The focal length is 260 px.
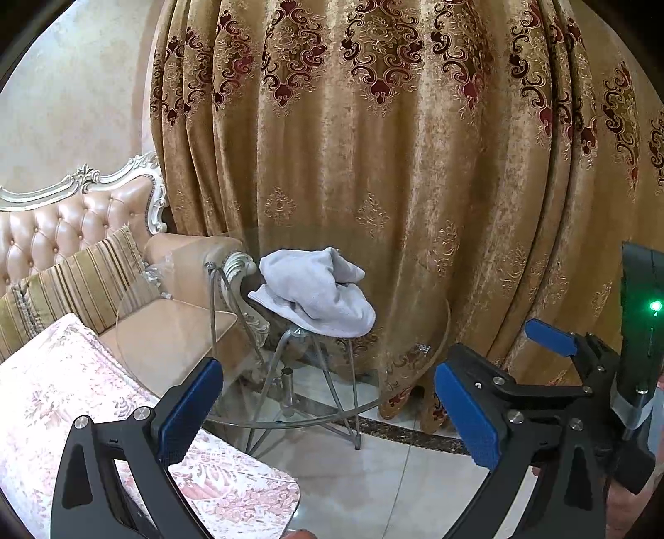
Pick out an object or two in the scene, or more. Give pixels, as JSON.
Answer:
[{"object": "round glass table", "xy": [137, 328]}]

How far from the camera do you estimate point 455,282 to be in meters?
0.69

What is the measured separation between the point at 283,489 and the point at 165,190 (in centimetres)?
119.2

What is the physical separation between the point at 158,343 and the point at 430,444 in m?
1.08

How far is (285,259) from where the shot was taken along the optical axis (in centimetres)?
43.9

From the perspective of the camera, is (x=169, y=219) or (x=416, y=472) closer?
(x=416, y=472)

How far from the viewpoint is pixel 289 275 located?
40.4cm

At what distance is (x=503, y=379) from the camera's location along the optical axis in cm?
7.5

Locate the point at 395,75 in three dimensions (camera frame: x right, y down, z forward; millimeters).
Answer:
(181, -566, 491)

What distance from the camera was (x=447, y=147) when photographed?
0.47 m

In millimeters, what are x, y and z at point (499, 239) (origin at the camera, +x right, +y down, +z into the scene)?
(441, -123, 544)

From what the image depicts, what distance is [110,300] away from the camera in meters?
0.66

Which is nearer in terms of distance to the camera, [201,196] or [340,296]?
[340,296]

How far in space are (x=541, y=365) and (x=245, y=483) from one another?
873 millimetres

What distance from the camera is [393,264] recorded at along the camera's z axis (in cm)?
81.4

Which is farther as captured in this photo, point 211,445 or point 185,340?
point 185,340

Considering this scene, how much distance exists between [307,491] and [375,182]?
107.8cm

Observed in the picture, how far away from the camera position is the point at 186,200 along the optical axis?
91.2cm
